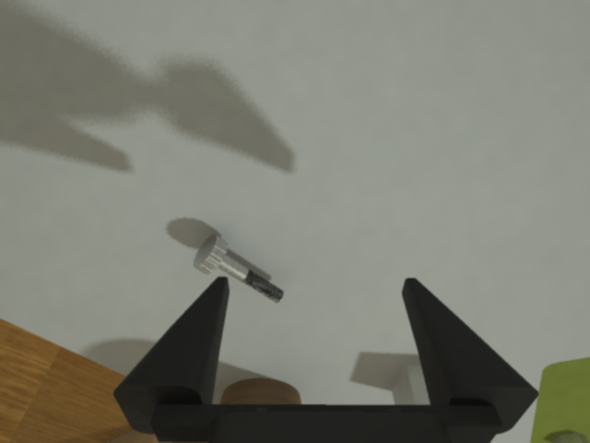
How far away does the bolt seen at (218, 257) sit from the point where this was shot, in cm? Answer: 17.8 centimetres
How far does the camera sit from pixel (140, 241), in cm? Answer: 19.2 centimetres
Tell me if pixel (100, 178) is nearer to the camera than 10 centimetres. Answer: no
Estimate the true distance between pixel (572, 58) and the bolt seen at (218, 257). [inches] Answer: 6.5 inches
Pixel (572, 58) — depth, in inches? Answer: 5.4 inches
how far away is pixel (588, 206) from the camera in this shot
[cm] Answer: 18.1 centimetres
